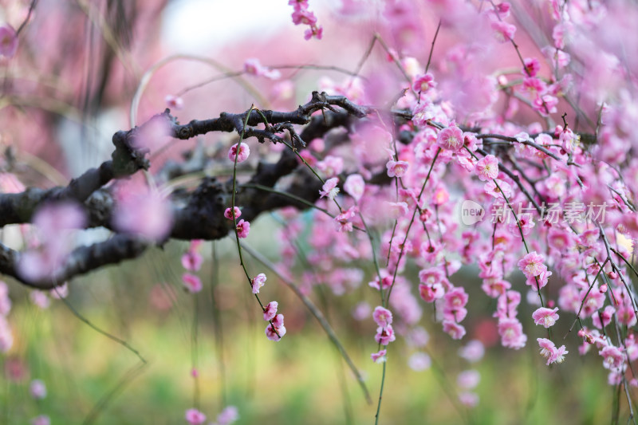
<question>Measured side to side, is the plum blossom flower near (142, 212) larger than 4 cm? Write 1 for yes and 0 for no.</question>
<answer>0</answer>
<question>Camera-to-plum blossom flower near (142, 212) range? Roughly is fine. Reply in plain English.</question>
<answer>In this image, the depth of the plum blossom flower near (142, 212) is roughly 32 cm.</answer>
